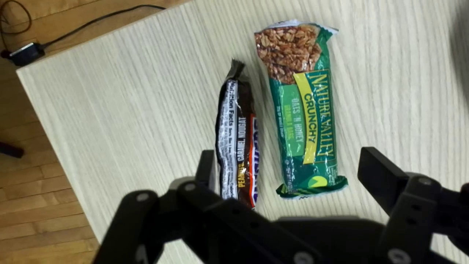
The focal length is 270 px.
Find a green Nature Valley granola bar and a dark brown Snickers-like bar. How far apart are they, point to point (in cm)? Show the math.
Green Nature Valley granola bar: at (306, 121), depth ≈ 19.2 cm
Dark brown Snickers-like bar: at (236, 143), depth ≈ 20.2 cm
Difference in the image plane ≈ 5.3 cm
Depth difference = 20.2 - 19.2 = 1.0 cm
Distance = √(difference in the image plane² + depth difference²) = √(5.3² + 1.0²) = 5.4 cm
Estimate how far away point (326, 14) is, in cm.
19.7
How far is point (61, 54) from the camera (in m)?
0.223
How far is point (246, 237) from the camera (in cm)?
7.8
